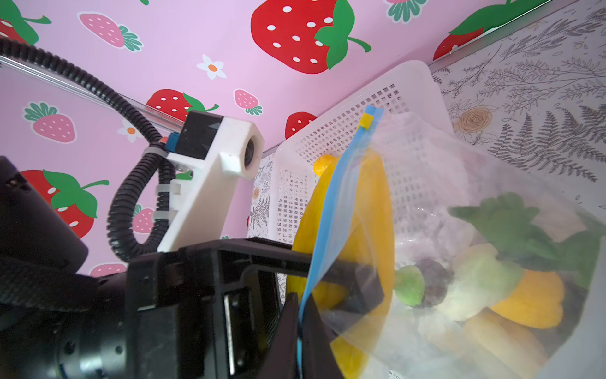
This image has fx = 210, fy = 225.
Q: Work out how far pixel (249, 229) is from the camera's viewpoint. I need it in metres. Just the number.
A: 0.728
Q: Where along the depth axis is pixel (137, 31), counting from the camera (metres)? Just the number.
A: 0.419
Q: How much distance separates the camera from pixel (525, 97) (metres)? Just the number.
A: 0.288
